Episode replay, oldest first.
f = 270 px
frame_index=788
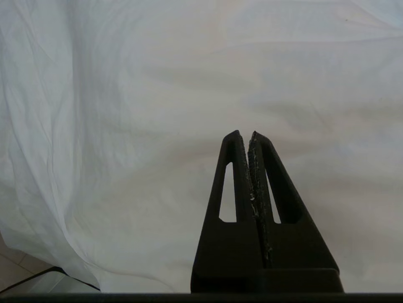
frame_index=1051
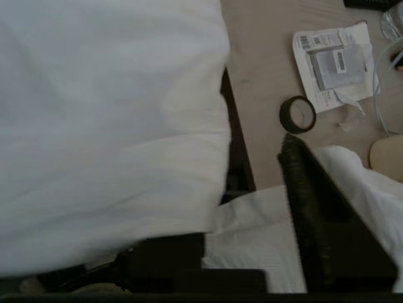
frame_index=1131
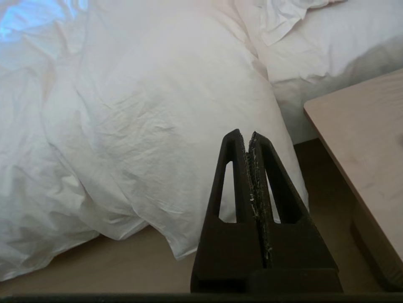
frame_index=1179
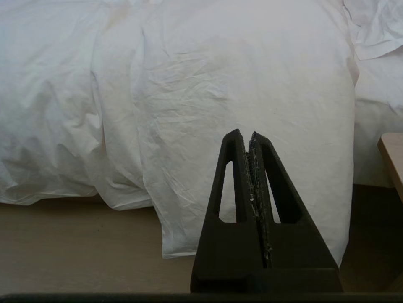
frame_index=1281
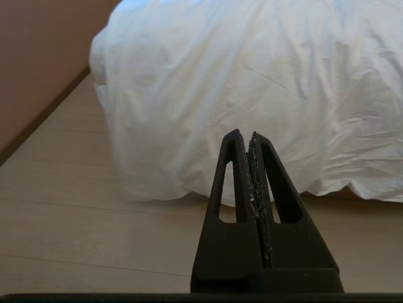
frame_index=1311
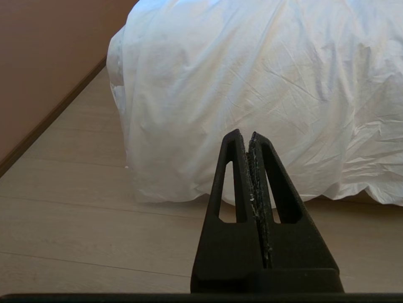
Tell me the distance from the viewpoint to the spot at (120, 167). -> Estimated at 1131 mm.
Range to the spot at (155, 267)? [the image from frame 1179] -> It's about 823 mm away.
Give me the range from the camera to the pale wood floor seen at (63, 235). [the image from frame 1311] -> It's 927 mm away.
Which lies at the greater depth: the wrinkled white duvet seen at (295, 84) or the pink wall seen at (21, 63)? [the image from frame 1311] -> Probably the pink wall.
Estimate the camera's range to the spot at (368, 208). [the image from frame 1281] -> Around 887 mm.
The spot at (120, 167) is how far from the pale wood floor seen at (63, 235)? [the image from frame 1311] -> It comes to 317 mm.
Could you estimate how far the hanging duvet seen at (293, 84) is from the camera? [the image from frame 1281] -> The hanging duvet seen at (293, 84) sits about 574 mm away.
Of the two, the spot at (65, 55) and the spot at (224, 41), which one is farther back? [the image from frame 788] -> The spot at (65, 55), it's more distant.
